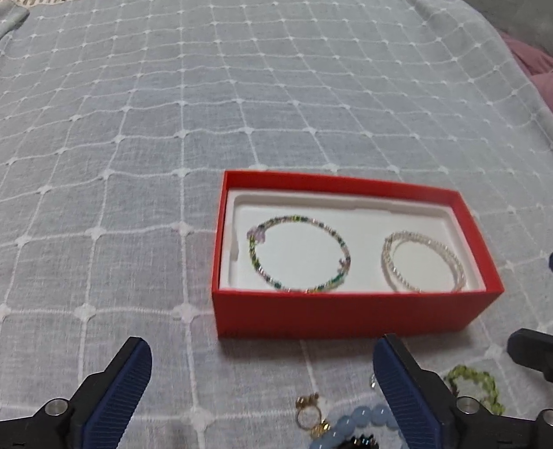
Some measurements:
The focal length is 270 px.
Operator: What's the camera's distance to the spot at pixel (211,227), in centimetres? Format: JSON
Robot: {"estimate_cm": 24.6}
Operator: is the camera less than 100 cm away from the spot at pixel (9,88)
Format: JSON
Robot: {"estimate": true}
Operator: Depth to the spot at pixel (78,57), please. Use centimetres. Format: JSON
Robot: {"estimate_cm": 52.1}
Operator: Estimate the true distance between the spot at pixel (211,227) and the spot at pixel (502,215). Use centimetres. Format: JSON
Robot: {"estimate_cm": 31.1}
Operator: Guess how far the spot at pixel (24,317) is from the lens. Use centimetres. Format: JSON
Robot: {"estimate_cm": 17.0}
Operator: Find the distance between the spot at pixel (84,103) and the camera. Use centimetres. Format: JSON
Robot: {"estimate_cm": 38.0}
